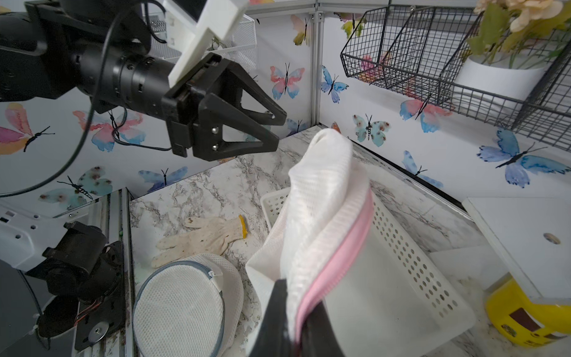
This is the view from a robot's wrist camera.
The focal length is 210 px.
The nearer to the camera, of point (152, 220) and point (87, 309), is point (87, 309).
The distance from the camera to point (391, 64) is 0.531 m.
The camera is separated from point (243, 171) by 0.682 m.
